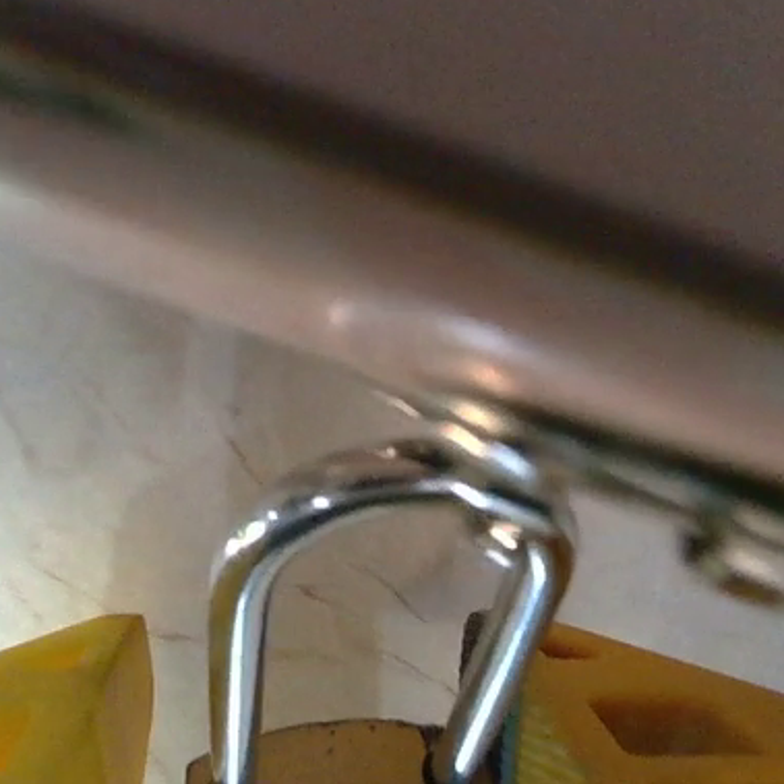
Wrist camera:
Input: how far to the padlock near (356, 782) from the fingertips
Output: ~0.7 inches
